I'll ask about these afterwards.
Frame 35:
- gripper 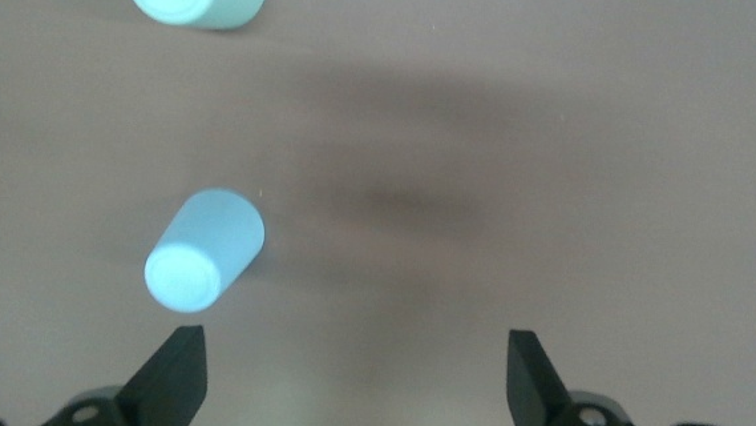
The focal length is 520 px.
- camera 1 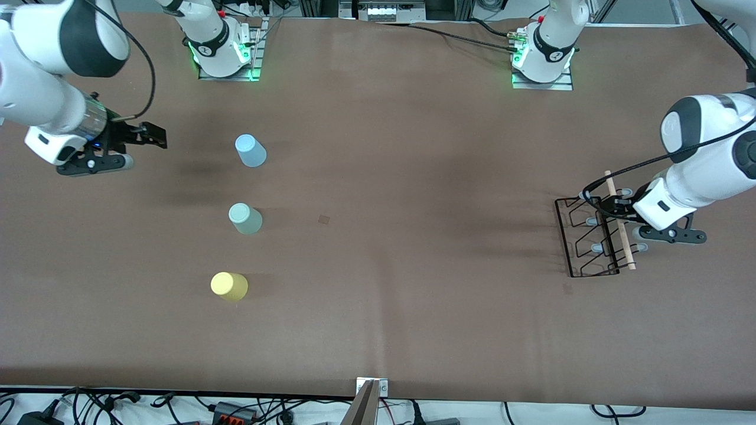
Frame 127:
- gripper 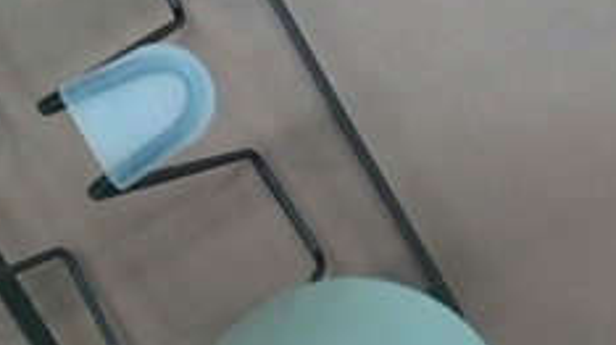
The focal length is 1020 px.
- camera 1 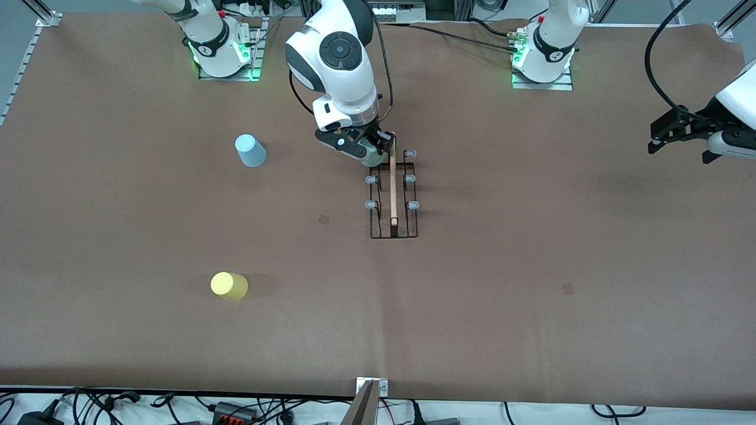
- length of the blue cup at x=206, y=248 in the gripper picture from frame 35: 10.1 centimetres
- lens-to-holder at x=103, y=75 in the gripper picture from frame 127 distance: 17.7 centimetres
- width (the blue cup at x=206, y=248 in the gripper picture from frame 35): 6.6 centimetres
